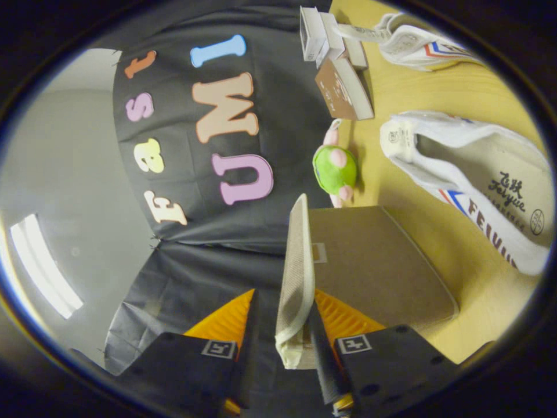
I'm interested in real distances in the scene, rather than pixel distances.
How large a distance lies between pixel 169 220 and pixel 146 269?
19.64 inches

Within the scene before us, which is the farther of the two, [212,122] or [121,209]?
[121,209]

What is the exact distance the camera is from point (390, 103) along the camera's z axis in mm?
229

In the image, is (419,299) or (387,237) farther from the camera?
(387,237)

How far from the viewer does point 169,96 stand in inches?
29.08

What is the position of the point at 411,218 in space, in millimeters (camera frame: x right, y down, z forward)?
(191, 14, 227)

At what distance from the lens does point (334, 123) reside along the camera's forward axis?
1.476 ft

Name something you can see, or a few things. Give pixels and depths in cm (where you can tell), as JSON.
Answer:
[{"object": "wooden table", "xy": [428, 93]}, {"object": "brown storage box", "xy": [376, 261], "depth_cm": 19.1}, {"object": "white carton", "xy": [318, 35]}, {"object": "brown carton", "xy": [344, 90], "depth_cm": 29.1}, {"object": "white canvas shoe", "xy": [463, 174]}]

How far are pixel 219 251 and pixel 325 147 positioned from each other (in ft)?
3.604

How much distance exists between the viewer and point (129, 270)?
4.225 ft

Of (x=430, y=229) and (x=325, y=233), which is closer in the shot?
(x=430, y=229)

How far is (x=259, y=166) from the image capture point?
0.953 m

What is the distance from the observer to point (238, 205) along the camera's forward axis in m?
1.131

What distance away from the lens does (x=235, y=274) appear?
106.5 centimetres

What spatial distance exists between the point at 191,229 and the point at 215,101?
106.1 cm

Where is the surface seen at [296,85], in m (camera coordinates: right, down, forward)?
(0.076, -0.623, 0.661)

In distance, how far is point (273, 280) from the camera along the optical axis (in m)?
1.003

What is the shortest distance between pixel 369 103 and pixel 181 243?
1569 millimetres
